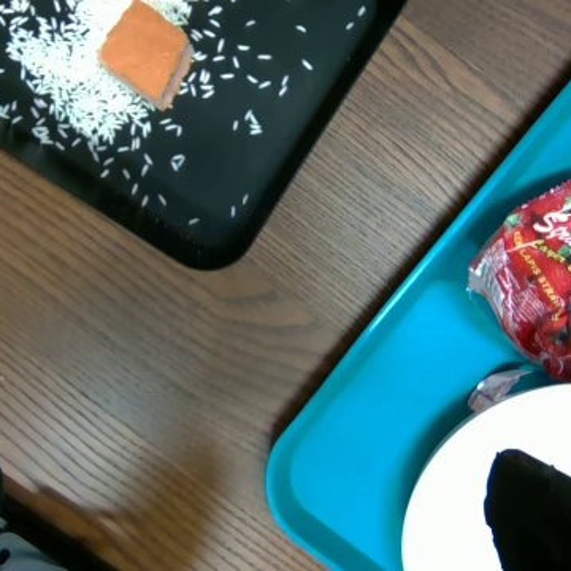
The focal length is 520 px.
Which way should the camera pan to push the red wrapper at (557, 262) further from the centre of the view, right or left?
left

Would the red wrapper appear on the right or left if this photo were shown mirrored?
left

